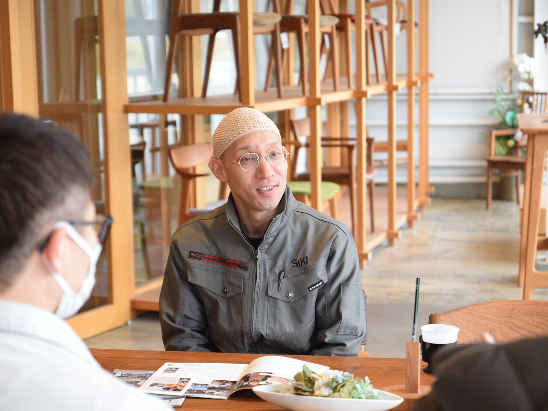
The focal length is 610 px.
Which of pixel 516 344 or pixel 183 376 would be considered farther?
pixel 183 376

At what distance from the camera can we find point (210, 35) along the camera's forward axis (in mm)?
4430

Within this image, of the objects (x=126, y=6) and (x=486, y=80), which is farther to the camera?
(x=486, y=80)

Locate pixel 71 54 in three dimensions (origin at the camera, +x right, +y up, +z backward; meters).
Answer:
(-1.13, 0.85, -3.41)

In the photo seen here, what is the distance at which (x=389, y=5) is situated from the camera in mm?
5351

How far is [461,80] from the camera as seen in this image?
8.12 m

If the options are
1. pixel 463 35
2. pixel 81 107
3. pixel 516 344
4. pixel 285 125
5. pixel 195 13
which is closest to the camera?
pixel 516 344

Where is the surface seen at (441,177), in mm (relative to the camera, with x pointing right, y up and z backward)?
(2306, 383, -8332)

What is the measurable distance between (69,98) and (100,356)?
2.26 meters

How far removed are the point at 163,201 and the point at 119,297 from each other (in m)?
0.82

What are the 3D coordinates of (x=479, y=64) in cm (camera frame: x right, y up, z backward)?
(271, 186, -801)

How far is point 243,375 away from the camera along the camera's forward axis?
133 cm

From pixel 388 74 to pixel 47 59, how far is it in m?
3.14

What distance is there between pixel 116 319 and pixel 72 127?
1183 millimetres

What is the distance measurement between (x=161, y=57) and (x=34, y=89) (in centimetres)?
123

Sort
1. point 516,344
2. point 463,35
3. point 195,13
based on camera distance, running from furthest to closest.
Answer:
point 463,35 → point 195,13 → point 516,344

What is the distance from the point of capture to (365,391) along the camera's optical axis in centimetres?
117

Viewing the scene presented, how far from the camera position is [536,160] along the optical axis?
11.8 feet

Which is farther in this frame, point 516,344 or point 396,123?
point 396,123

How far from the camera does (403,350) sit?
11.1 ft

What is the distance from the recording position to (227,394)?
1.26 m

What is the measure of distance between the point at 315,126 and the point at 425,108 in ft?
11.2

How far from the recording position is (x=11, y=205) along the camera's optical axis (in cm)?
72
